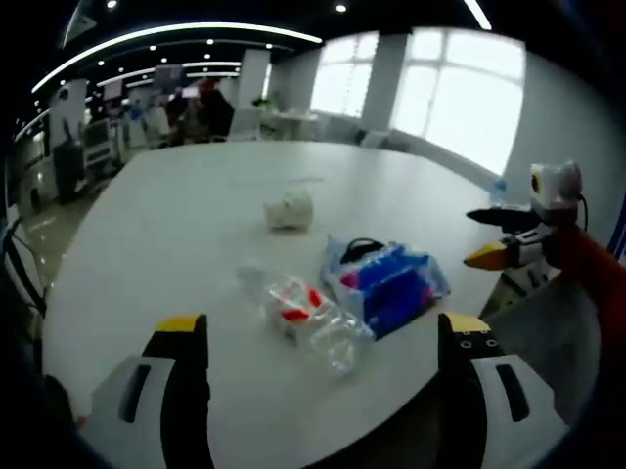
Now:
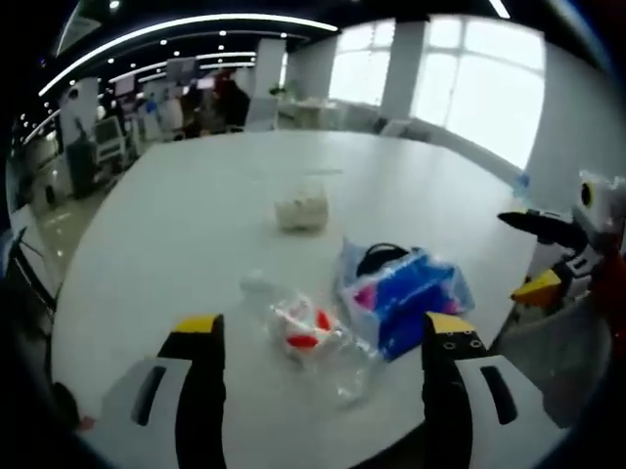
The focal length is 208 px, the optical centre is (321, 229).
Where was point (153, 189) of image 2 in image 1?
[145, 191]
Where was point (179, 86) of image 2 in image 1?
[165, 94]
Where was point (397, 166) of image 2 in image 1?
[376, 174]
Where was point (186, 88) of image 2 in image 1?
[172, 96]
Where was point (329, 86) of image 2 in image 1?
[311, 98]
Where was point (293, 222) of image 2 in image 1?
[282, 221]
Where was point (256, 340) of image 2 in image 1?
[252, 322]
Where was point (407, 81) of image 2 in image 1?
[387, 93]
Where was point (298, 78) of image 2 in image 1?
[281, 89]
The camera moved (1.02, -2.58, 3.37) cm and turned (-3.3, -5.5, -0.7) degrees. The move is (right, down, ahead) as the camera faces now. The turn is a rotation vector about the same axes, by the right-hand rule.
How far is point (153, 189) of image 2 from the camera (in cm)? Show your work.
Same point in image 1: (145, 191)
Lens distortion: too large to triangulate
Depth by eye: about 41.6 cm
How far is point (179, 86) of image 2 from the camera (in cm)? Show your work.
Same point in image 1: (165, 94)
Lens distortion: too large to triangulate
Depth by eye: about 194.1 cm
